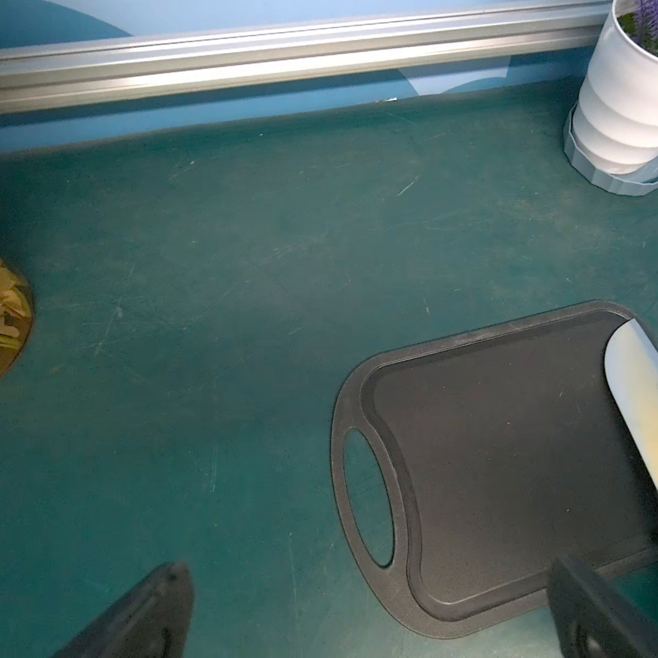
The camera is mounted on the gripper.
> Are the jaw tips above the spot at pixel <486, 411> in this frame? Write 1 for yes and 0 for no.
0.
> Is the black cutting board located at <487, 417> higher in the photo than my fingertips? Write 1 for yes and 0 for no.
1.
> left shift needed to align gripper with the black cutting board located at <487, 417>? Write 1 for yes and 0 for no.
0
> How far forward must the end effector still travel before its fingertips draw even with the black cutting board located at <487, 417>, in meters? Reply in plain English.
The fingertips would draw even with the black cutting board located at <487, 417> after a forward move of 0.185 m.
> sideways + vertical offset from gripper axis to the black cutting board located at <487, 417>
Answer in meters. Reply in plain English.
In the gripper frame, pointing the fingers straight at the black cutting board located at <487, 417> calls for a shift of 0.095 m right and 0.099 m down.
